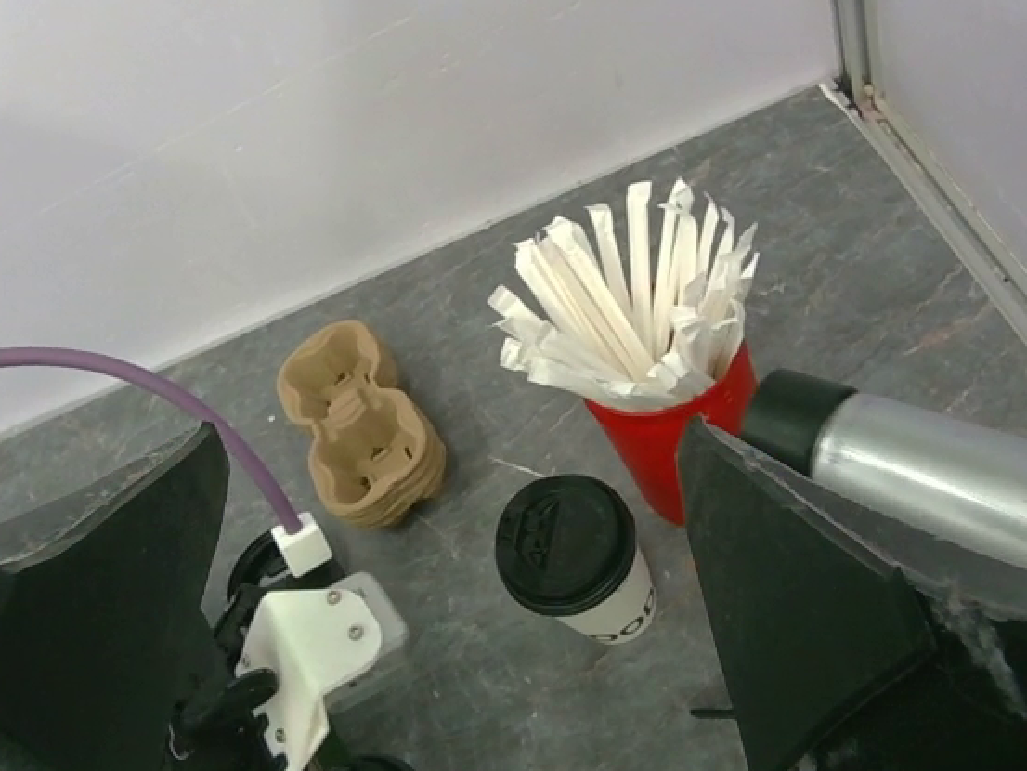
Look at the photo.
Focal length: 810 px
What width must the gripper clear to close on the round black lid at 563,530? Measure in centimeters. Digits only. 8.6
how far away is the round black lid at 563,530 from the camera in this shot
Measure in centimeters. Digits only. 49.0
